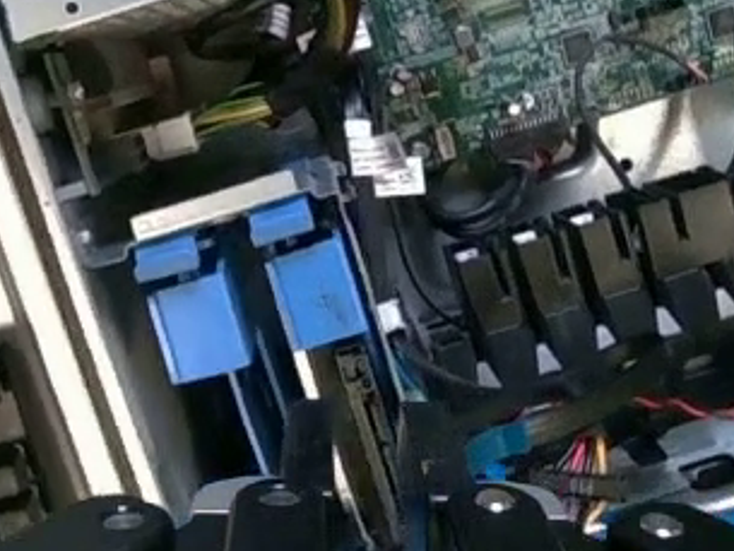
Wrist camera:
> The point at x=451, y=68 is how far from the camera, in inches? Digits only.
15.0
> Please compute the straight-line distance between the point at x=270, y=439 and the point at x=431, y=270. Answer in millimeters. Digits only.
121
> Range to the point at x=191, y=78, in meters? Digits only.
0.375
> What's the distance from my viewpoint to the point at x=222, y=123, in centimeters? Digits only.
30.6
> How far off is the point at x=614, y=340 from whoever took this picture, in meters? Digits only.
0.325
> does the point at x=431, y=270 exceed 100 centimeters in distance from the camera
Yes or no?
No
